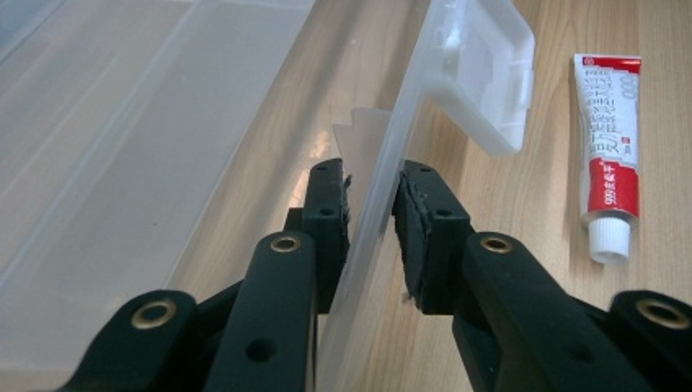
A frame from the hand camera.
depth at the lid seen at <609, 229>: 15.0 centimeters
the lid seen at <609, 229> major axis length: 2.0 centimeters
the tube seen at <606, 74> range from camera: 19.4 centimeters
